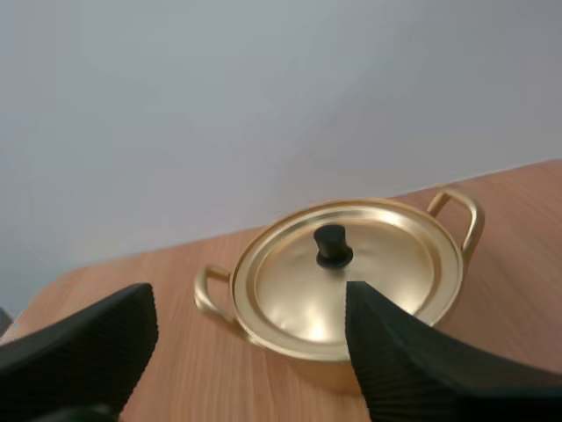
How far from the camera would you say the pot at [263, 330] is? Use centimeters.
Maybe 21.2 centimeters.
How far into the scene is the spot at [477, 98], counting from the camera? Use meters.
Looks like 0.382 meters.
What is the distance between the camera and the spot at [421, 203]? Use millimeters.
Roughly 405 millimeters.
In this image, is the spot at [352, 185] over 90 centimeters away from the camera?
No
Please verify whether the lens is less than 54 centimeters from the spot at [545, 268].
Yes
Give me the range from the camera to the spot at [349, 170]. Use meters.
The camera is 0.418 meters from the spot at [349, 170].
